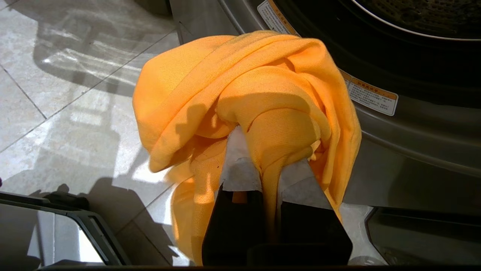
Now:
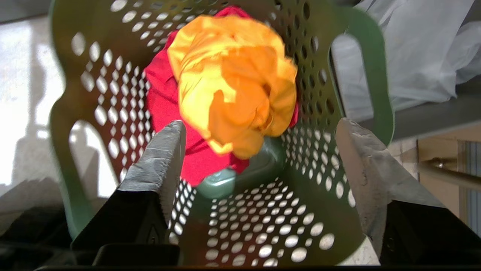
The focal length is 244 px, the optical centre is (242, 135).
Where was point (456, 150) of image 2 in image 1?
out of view
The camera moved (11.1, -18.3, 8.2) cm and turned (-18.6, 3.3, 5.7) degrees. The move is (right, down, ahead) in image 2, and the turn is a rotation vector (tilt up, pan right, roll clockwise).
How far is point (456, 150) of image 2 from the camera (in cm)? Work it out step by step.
In image 1: out of view, so can't triangulate
Estimated depth ≈ 50.9 cm
